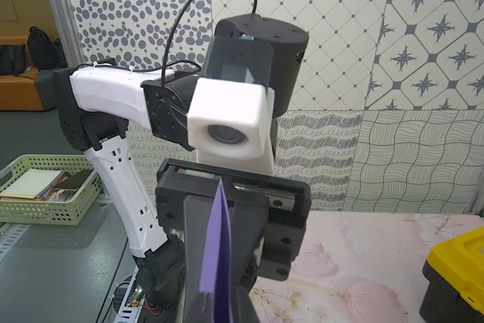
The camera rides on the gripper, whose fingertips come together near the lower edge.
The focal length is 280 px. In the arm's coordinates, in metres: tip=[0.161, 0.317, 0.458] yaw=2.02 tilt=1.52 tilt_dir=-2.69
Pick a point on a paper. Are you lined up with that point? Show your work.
Paper: pixel (218, 260)
Going straight down, the gripper lands at: (219, 304)
Offset right in the picture ≈ -0.001 m
Offset up in the picture ≈ 0.006 m
Picture right, in the arm's axes = (cos(yaw), sin(yaw)) = (cos(2.02), sin(2.02)) = (-0.434, 0.901)
Picture up, in the arm's axes = (-sin(yaw), cos(yaw)) = (-0.901, -0.434)
Move = offset right * picture right + offset up * picture up = -0.001 * (-0.434, 0.901) + 0.006 * (-0.901, -0.434) = (-0.005, -0.004) m
Target = tip + move = (0.161, 0.317) + (-0.005, -0.004) = (0.156, 0.313) m
Length of the move = sqrt((-0.005)^2 + (-0.004)^2) = 0.006 m
Lined up (within 0.02 m)? 0.006 < 0.02, so yes
